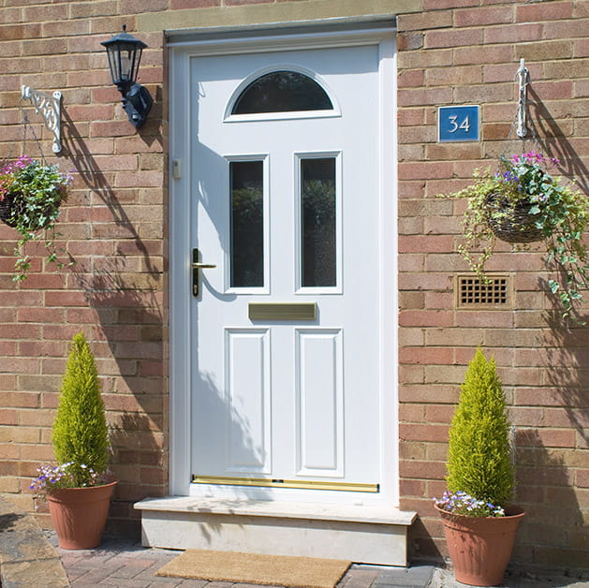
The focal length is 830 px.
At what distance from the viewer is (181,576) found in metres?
4.07

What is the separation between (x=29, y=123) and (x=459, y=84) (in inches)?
98.2

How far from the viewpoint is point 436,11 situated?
4.38 metres

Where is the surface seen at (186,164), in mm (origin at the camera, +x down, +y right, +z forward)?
(-745, -618, 4789)

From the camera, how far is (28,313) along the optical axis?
16.1ft

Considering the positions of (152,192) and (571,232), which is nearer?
(571,232)

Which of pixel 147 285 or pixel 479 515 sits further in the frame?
pixel 147 285

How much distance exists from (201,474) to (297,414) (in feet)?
2.20

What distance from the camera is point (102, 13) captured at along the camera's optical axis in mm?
4801

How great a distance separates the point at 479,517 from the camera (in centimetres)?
390

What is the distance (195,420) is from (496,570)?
6.03 feet

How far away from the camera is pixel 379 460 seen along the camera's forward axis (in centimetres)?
454

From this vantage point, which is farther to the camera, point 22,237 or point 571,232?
point 22,237

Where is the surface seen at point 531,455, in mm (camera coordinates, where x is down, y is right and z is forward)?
(818, 1200, 4227)

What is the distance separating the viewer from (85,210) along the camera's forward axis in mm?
4824

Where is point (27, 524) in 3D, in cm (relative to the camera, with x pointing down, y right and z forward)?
(85, -99, 309)

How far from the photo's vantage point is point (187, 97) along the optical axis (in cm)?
479

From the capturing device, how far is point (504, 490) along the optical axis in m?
3.97

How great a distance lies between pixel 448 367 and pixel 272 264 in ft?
3.70

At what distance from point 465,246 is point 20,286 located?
2588mm

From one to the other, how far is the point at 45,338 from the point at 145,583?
1.62 m
